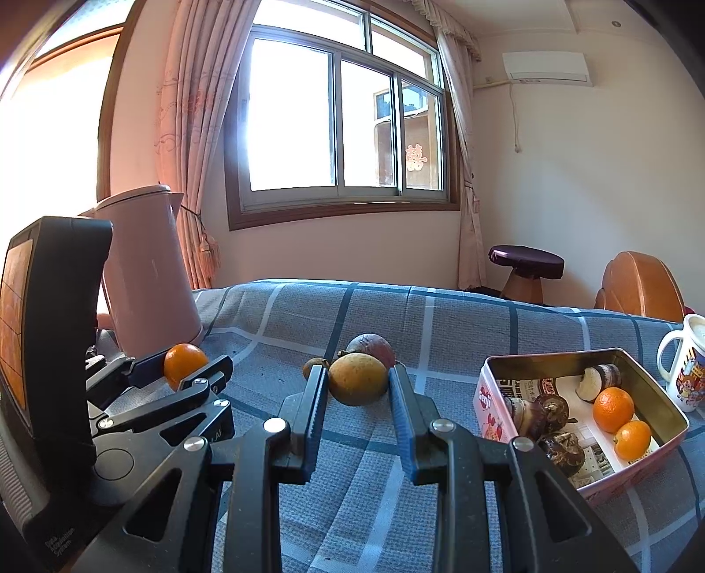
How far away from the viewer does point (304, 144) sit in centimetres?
119.3

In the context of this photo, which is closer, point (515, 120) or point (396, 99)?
point (396, 99)

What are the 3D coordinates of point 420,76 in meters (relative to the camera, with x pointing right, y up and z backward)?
(0.498, 1.734, -1.479)

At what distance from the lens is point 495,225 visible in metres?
2.172

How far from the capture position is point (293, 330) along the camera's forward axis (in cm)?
32.8

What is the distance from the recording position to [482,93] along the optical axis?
1.745 metres

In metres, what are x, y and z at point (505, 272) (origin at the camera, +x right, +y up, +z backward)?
(1.346, 0.281, -2.151)

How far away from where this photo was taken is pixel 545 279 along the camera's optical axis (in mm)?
1961

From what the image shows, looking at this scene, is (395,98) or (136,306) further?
(395,98)

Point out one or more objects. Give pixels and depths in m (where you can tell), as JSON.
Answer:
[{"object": "pink tin", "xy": [484, 392], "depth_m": 0.200}, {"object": "yellow-brown fruit", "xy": [358, 383], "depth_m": 0.111}, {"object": "stool", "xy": [527, 270], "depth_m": 1.595}, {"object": "wooden chair", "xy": [639, 281]}, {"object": "white printed mug", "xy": [684, 361]}]

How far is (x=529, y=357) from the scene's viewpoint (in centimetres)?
21.4

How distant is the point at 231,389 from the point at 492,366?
0.260 meters

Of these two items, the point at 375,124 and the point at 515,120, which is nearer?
the point at 375,124

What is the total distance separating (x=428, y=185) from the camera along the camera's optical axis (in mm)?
1938

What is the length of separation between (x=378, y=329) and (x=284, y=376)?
120mm

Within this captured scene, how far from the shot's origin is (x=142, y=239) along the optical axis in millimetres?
246

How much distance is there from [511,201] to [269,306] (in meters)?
2.401

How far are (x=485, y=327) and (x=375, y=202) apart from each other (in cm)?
134.6
